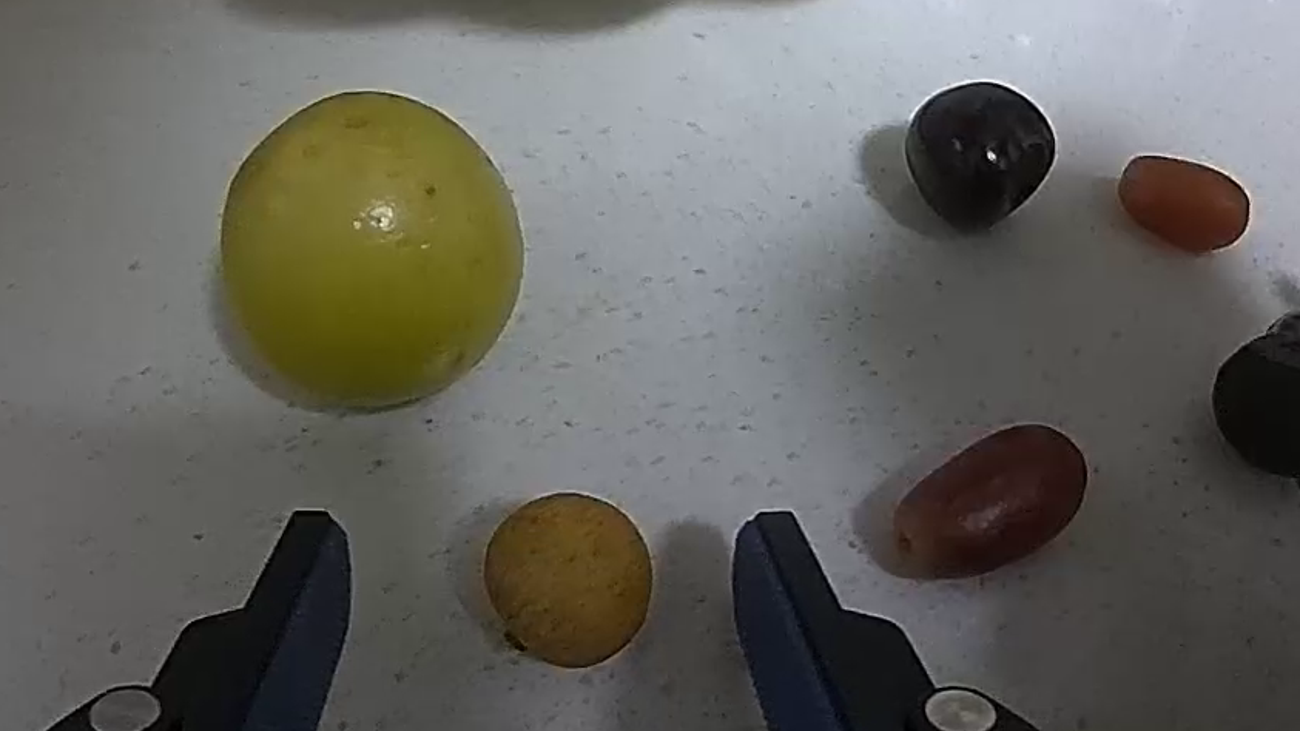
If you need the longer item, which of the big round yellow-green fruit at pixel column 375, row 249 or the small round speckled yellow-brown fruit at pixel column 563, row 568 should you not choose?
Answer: the small round speckled yellow-brown fruit
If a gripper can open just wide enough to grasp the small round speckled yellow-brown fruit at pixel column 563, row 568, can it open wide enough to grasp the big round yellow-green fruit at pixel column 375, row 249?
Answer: no
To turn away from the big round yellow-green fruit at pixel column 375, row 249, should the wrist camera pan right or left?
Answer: right
